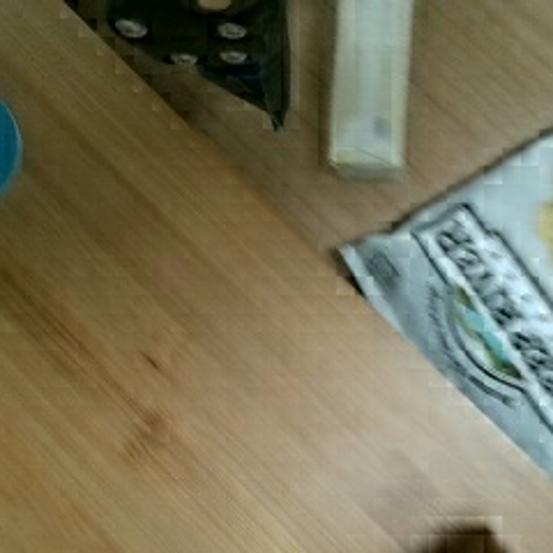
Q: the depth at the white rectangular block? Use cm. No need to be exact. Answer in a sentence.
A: The camera's distance to the white rectangular block comes out to 30 centimeters.
